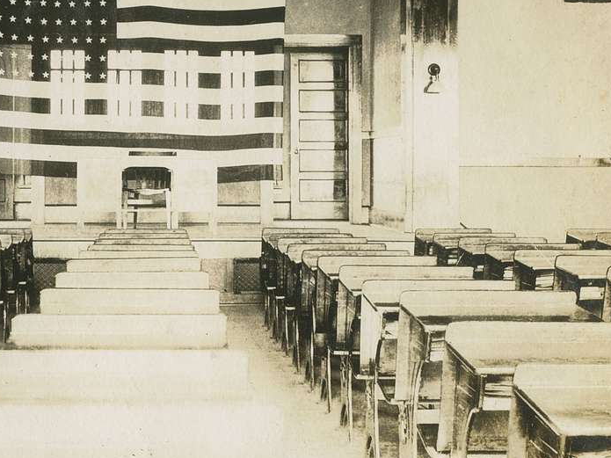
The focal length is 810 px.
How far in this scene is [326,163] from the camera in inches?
468

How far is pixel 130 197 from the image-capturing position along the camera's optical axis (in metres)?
10.1

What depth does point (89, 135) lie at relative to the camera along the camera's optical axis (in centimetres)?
951

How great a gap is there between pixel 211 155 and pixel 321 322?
4.97 m

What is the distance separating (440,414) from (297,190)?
9073mm

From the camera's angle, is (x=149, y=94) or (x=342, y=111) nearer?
(x=149, y=94)

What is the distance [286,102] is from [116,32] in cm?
341

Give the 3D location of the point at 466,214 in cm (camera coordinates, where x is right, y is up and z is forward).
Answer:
(189, 17, 993)

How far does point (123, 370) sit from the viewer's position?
219 cm

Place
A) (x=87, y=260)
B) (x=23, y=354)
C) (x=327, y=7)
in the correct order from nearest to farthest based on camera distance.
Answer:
(x=23, y=354) → (x=87, y=260) → (x=327, y=7)

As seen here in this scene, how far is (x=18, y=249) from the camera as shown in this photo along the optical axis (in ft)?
21.6

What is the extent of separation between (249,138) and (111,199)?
2.24 metres

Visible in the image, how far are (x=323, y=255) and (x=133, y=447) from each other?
10.3ft

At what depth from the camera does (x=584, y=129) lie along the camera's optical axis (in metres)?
10.2

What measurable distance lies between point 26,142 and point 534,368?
25.8 feet

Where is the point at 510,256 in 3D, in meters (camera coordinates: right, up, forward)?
(1.26, -0.17, 5.24)

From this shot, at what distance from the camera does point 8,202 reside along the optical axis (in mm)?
11010

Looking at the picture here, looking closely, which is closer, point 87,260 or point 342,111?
point 87,260

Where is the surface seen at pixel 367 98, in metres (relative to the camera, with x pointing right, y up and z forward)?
(0.84, 1.80, 11.32)

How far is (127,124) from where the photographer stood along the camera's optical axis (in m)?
10.0

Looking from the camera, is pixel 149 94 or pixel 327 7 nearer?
pixel 149 94

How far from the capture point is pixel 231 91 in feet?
29.9

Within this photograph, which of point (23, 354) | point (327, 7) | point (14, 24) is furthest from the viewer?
point (327, 7)
